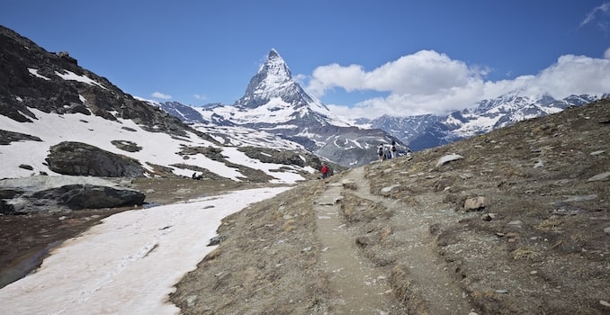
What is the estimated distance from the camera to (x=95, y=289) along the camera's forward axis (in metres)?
14.5

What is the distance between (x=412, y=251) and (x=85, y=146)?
72980mm

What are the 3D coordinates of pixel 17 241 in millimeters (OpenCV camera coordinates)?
(-19895, 5822, 22562)

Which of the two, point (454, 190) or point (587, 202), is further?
point (454, 190)

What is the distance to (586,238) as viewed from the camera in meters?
8.34

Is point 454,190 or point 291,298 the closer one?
point 291,298

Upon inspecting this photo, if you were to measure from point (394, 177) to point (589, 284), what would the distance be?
15569 mm

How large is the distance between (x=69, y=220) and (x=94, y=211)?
4177 mm

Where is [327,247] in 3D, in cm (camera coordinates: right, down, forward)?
(92, 363, 1309)

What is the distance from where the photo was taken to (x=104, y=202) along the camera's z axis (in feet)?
116

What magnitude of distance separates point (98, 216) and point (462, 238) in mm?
32496

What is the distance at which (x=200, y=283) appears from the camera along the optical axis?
1382cm

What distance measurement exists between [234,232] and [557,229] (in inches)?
664

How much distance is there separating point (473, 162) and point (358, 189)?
7371 mm

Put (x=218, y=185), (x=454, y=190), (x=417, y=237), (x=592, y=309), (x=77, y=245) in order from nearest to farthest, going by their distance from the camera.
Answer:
1. (x=592, y=309)
2. (x=417, y=237)
3. (x=454, y=190)
4. (x=77, y=245)
5. (x=218, y=185)

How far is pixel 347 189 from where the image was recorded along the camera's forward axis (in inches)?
933

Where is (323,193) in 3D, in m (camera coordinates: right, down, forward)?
(1.34, 2.59, 23.75)

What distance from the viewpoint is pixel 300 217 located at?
1881cm

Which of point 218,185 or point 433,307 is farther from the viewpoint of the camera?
point 218,185

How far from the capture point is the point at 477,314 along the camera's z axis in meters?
6.98

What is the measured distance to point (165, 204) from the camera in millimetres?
37344

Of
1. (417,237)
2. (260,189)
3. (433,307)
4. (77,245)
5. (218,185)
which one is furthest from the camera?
(218,185)

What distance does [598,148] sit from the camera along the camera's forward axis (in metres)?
14.9
